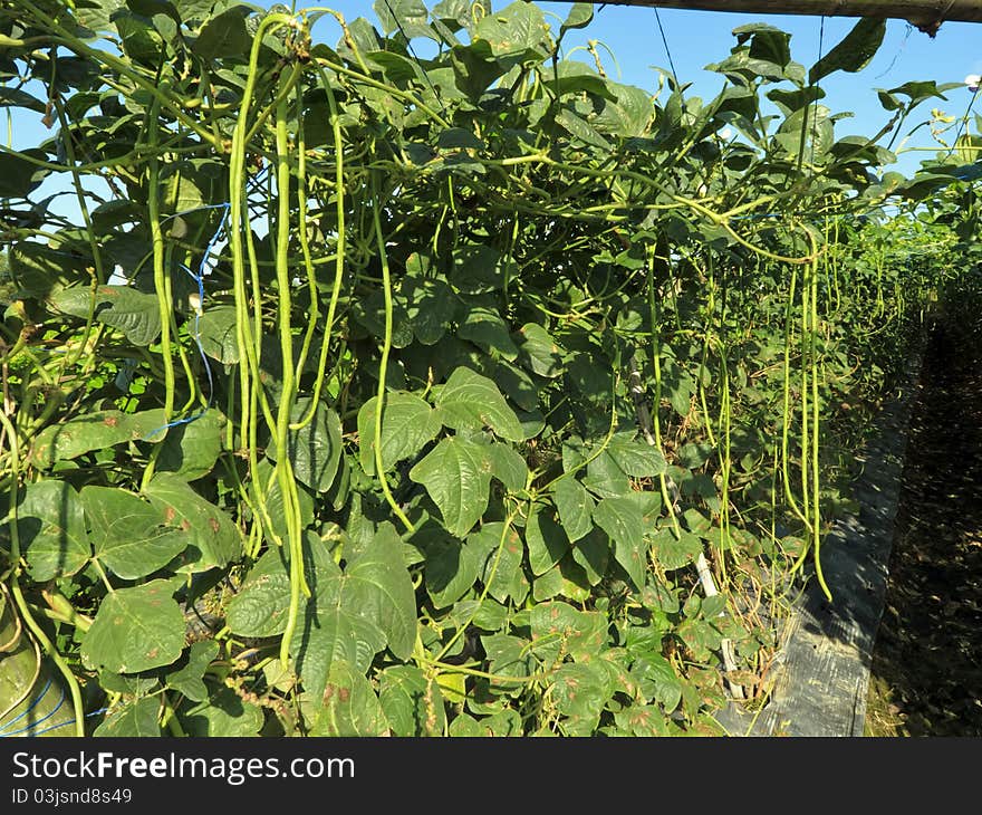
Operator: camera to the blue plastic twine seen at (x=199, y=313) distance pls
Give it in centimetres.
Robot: The z-distance from the camera to the blue plastic twine seen at (x=199, y=313) is 94.7 centimeters.
